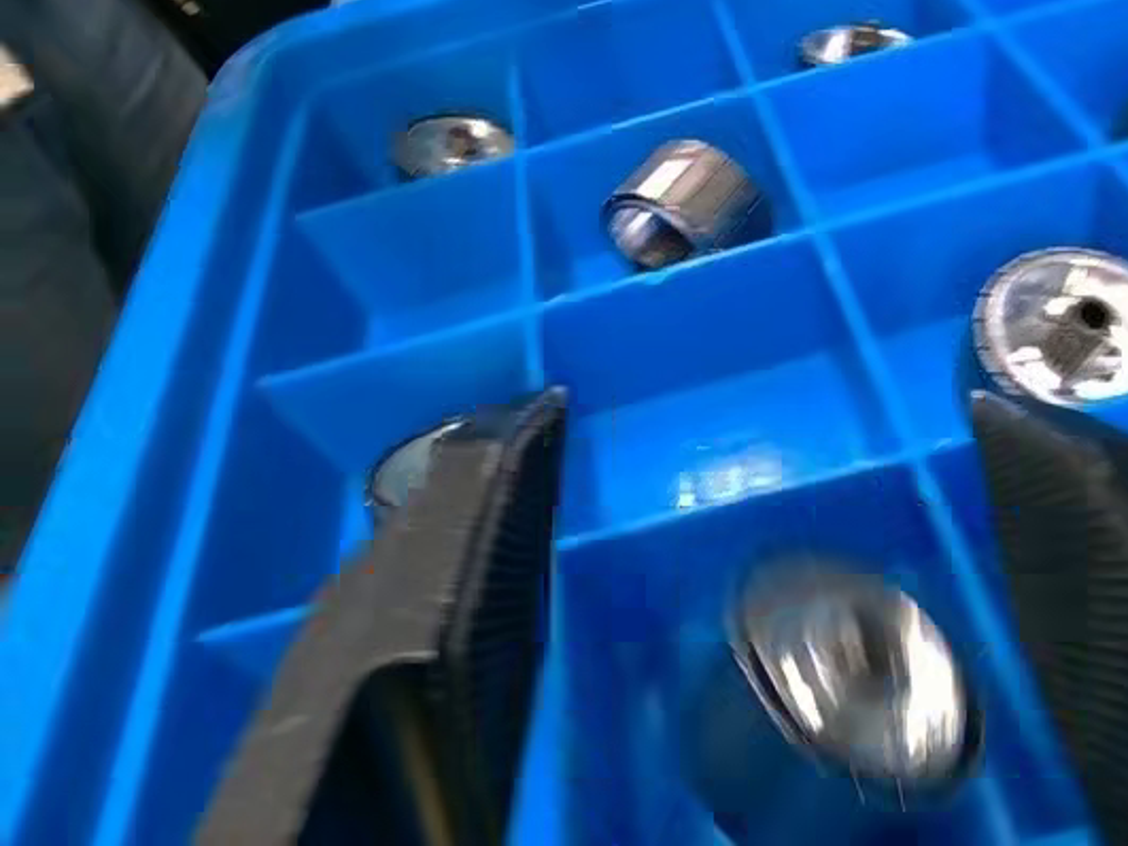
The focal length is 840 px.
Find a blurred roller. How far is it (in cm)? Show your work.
Location: (850, 674)
Edges: (774, 559), (937, 787)
Apparent span = √((937 - 774)² + (787 - 559)²) = 280 px
True span ≈ 3.2 cm
Distance = focal length × true span / apparent span = 840 × 3.2 / 280 = 9.6 cm
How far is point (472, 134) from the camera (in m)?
0.200
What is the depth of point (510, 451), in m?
0.080
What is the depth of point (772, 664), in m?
0.101
